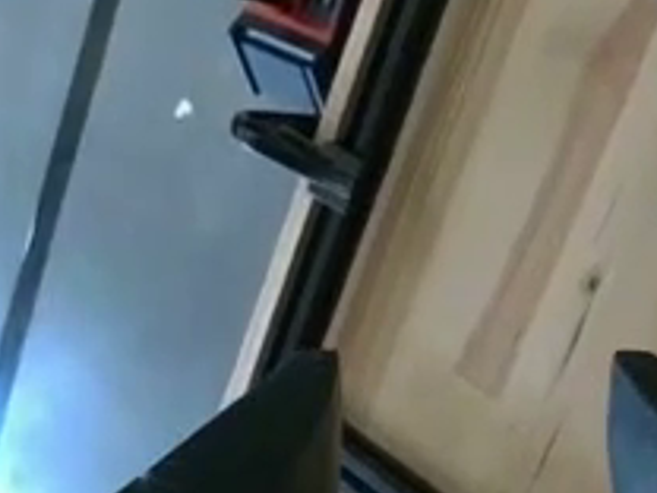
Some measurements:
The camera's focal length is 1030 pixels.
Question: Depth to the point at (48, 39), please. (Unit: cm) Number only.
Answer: 211.4

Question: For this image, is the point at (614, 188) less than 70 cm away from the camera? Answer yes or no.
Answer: yes

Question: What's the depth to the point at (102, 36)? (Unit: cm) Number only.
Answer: 199.6

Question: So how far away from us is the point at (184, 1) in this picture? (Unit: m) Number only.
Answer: 1.841

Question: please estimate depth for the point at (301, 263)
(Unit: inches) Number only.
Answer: 19.1

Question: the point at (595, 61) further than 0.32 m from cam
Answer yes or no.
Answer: yes

